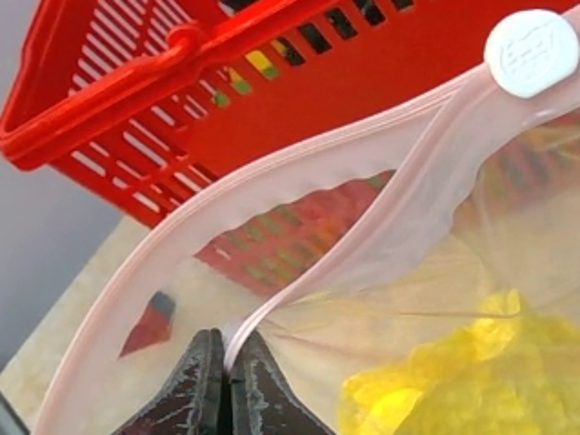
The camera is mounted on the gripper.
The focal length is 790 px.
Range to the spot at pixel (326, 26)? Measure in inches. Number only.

15.4

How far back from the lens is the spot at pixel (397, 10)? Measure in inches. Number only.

15.6

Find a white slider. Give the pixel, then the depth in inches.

(531, 55), 5.7 inches

